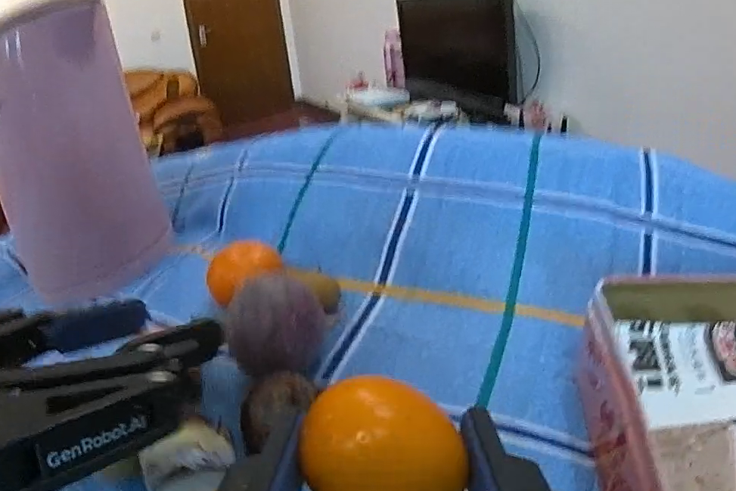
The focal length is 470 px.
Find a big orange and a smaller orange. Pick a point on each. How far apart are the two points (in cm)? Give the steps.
Big orange: pixel (379, 453), depth ~ 9.5 cm
Smaller orange: pixel (244, 259), depth ~ 26.2 cm
Offset across the image ~ 9.7 cm
Depth offset = 26.2 - 9.5 = 16.7 cm
Straight-line distance = sqrt(offset across the image**2 + depth offset**2) = sqrt(9.7**2 + 16.7**2) = 19.3 cm
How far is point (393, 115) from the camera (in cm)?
193.0
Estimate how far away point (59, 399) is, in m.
0.102
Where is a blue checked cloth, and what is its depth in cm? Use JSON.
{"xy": [467, 248], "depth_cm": 27.2}
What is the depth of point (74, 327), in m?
0.170
